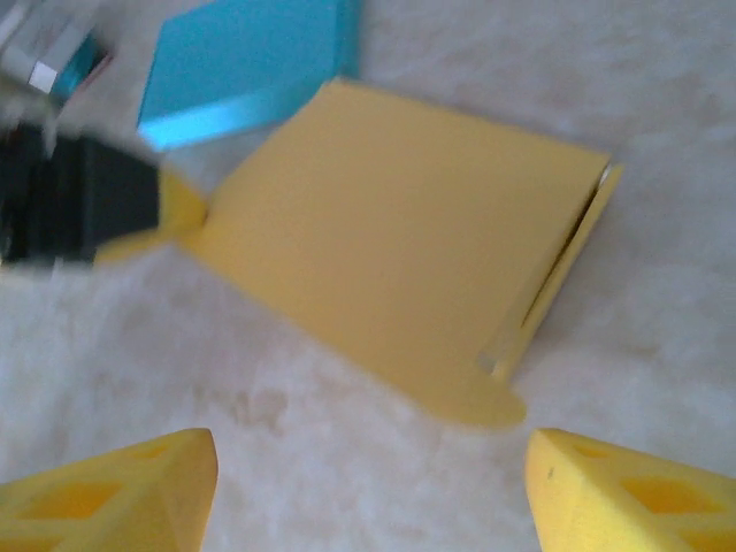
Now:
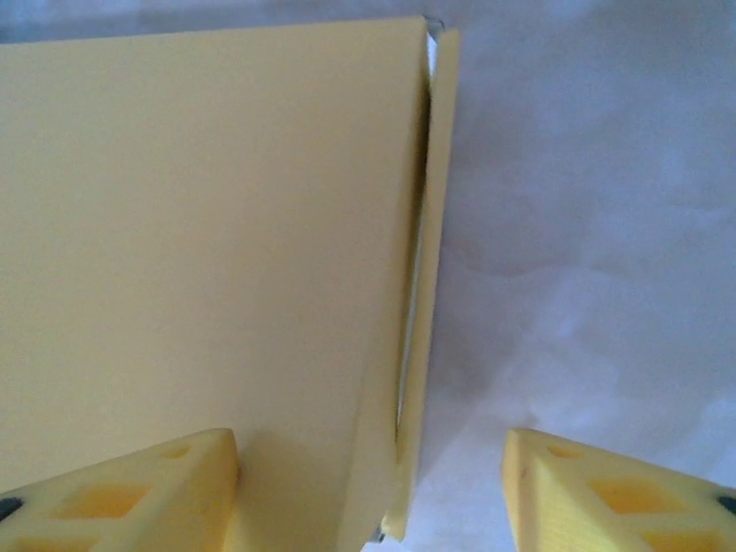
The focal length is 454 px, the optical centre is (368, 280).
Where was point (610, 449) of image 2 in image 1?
[705, 372]
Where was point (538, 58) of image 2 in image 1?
[696, 156]
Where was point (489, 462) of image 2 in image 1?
[622, 367]
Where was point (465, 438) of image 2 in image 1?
[609, 350]
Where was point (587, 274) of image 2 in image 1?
[706, 272]
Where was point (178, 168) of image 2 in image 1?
[499, 157]
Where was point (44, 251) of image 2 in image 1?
[415, 179]
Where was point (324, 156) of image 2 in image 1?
[582, 165]
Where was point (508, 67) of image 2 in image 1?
[676, 157]
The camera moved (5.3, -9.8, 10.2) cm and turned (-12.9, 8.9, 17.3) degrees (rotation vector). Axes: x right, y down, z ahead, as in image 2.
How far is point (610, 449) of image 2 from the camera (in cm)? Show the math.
In image 1: (705, 372)
Lens distortion: small
Corrected for the turn = (705, 372) rotated by (12.9, -8.9, -17.3) degrees = (604, 182)
Parallax in y = 182 - 449 = -267 px
Pixels from centre = 182 - 280 = -98 px
Depth = (focal length * move down - pixels from centre * move ahead) / parallax = (454 * (-9.8) - (-98) * 10.2) / (-267) = (-4449.2 - (-999.6)) / (-267) = -3449.6 / (-267) = 12.9 cm
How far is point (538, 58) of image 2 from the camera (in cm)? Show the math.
In image 1: (696, 156)
Lens distortion: small
Corrected for the turn = (696, 156) rotated by (12.9, -8.9, -17.3) degrees = (563, -32)
Parallax in y = -32 - 58 = -90 px
Pixels from centre = -32 - 280 = -312 px
Depth = (focal length * move down - pixels from centre * move ahead) / parallax = (454 * (-9.8) - (-312) * 10.2) / (-90) = (-4449.2 - (-3182.4)) / (-90) = -1266.8 / (-90) = 14.1 cm
